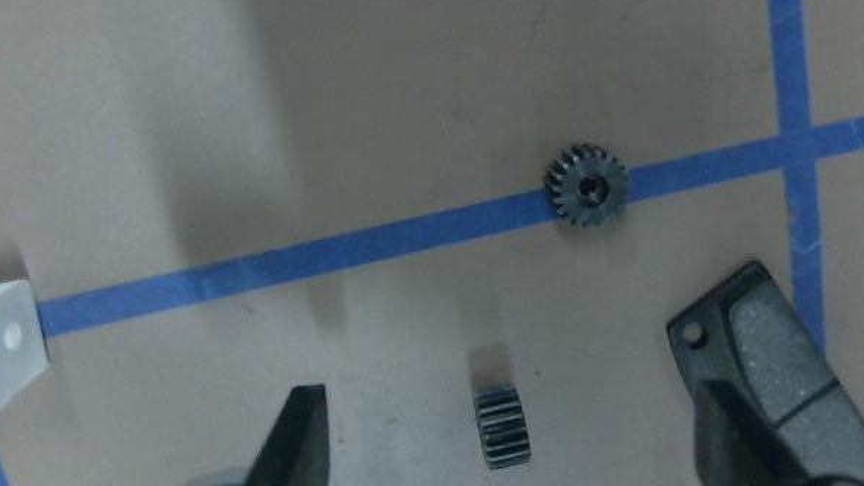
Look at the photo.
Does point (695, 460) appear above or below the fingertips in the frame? below
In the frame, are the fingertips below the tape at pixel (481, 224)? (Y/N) Y
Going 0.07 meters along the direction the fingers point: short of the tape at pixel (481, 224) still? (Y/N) N
